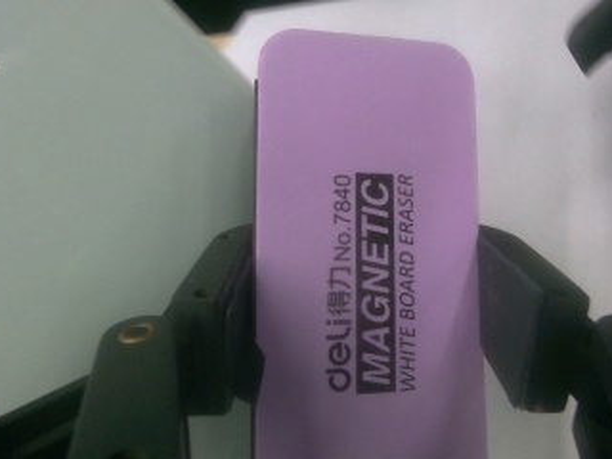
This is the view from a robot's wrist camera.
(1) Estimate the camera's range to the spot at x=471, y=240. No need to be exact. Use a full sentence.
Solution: The distance from the camera to the spot at x=471, y=240 is 3 in.
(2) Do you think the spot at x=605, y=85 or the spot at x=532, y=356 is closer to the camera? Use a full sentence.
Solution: Measured from the camera, the closer of the spot at x=605, y=85 and the spot at x=532, y=356 is the spot at x=532, y=356.
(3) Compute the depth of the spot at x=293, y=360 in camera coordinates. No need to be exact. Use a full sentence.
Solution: The spot at x=293, y=360 lies at roughly 3 in from the camera.
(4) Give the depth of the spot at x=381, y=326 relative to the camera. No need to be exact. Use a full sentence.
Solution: Along the camera's viewing axis, the spot at x=381, y=326 is 3 in out.
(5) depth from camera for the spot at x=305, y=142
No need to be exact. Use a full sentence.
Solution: The spot at x=305, y=142 has a depth from the camera of 3 in.
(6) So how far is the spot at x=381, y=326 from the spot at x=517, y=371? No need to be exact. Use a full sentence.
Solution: The actual distance between the spot at x=381, y=326 and the spot at x=517, y=371 is close to 1 in.
